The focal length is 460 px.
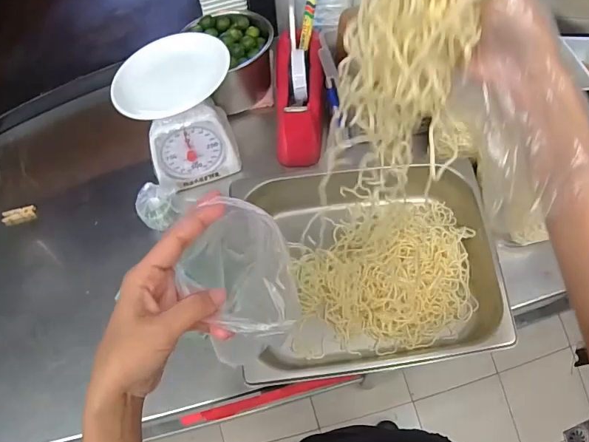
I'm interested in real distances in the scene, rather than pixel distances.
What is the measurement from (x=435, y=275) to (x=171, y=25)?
0.65 metres

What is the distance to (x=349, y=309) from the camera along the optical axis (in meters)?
0.55

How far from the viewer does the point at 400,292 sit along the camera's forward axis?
524 millimetres

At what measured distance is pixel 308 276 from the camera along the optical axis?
0.57 meters

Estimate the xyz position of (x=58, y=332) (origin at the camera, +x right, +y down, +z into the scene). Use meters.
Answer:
(-0.352, 0.143, 0.587)

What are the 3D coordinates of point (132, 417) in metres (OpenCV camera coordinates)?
(-0.124, 0.135, 0.294)

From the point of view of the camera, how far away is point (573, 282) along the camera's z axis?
269 millimetres

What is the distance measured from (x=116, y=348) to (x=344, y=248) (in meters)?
0.36

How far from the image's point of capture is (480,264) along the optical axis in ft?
1.80

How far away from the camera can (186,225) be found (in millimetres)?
316

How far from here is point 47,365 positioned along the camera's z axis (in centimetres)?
57.2

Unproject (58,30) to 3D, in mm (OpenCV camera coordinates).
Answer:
(-514, -422, 820)

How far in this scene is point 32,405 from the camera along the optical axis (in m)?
0.55

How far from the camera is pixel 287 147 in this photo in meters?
0.62
